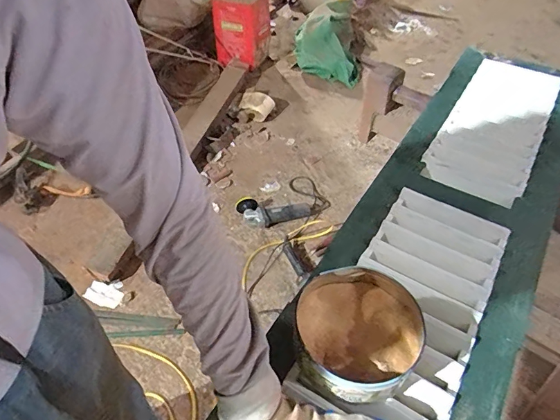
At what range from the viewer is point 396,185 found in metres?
0.706

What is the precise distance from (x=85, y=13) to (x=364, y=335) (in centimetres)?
43.9

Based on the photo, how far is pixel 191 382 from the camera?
1184mm

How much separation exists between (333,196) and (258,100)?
2.186ft

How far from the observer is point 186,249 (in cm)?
34.9

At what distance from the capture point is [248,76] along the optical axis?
7.310 ft

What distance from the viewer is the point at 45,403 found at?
0.412 meters

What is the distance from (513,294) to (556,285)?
1.273 metres

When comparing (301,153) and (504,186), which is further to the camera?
(301,153)

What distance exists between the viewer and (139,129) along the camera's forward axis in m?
0.261

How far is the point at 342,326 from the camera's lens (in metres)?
0.503

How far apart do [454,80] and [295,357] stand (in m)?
0.796

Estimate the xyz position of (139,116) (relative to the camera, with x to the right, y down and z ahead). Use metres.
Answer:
(-0.091, -0.061, 0.257)

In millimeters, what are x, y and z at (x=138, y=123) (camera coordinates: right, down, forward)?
(-93, -56, 259)

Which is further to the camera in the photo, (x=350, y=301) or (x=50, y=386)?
(x=350, y=301)

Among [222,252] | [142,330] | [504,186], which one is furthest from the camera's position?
[142,330]

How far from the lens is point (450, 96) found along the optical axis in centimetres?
94.5

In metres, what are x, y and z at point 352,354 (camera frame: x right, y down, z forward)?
(0.087, 0.173, 0.477)

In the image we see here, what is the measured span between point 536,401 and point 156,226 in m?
1.313

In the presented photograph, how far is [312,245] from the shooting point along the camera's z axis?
1.521m

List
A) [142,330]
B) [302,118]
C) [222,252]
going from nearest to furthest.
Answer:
1. [222,252]
2. [142,330]
3. [302,118]

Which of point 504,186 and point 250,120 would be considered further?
point 250,120

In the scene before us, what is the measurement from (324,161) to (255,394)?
1.578 metres
